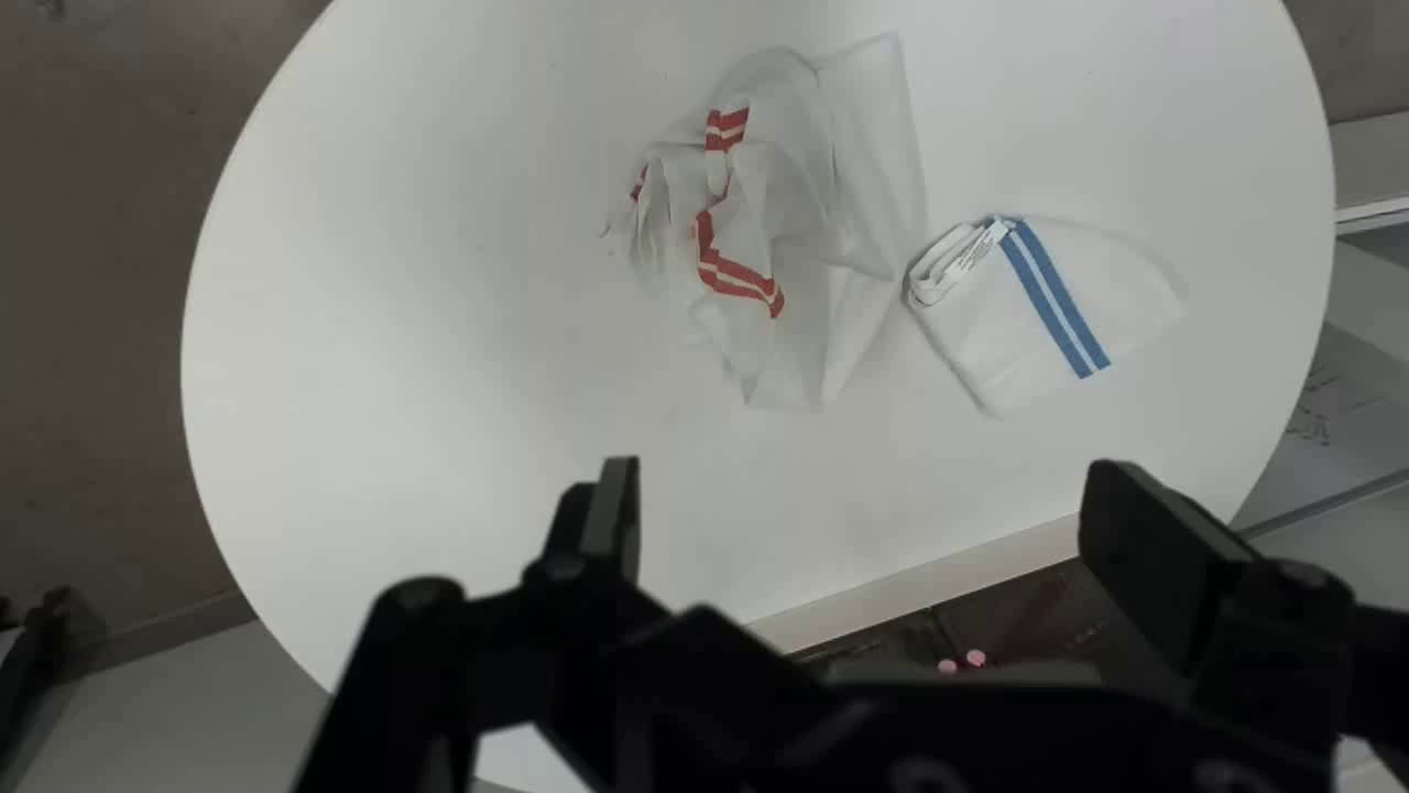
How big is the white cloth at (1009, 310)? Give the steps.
Real size ≈ 16.2 cm
Edges: (941, 354), (1120, 241)
Size in the image = √((1120 − 941)² + (354 − 241)²) = 212 px
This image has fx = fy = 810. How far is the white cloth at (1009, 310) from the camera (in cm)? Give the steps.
Depth = focal length × real size ÷ size in the image = 810 × 16.2 ÷ 212 = 61.9 cm
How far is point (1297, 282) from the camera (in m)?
0.675
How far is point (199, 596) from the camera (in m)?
1.694
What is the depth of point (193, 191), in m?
1.283
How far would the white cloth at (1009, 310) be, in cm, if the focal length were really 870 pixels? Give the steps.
Depth = focal length × real size ÷ size in the image = 870 × 16.2 ÷ 212 = 66.5 cm
